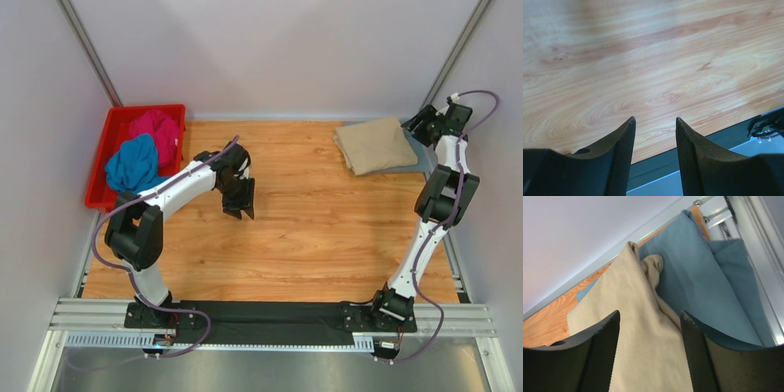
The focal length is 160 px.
Is my end effector aligned on the grey-blue t-shirt seen at column 698, row 290 inside 20 mm?
no
Is the gripper lined up with the beige t-shirt seen at column 625, row 335 to within 40 mm?
no
From the tips of the fingers, how far forward along the approach axis is the grey-blue t-shirt seen at column 698, row 290 (millimetres)?
around 32 mm
Measured only along the gripper's pointing direction, how far away from the fingertips is the beige t-shirt seen at column 625, row 335 (millimetres)?
around 12 mm
